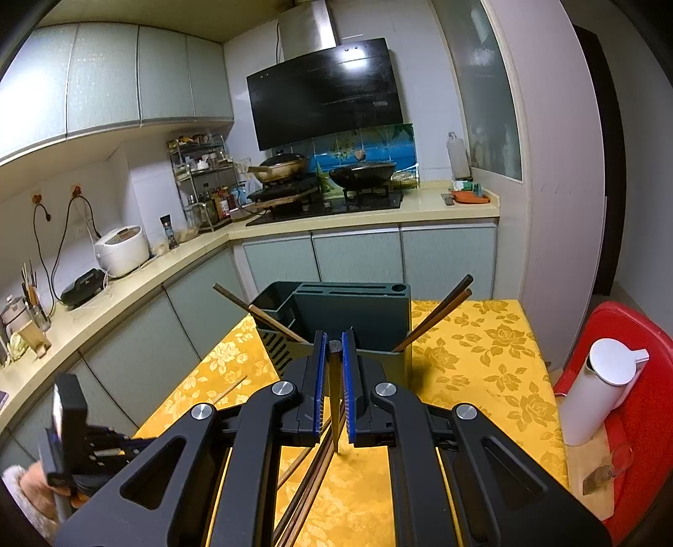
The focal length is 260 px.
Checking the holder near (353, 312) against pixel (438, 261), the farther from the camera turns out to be pixel (438, 261).
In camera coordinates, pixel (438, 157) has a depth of 49.5 in.
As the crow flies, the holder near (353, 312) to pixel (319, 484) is 9.1 in.
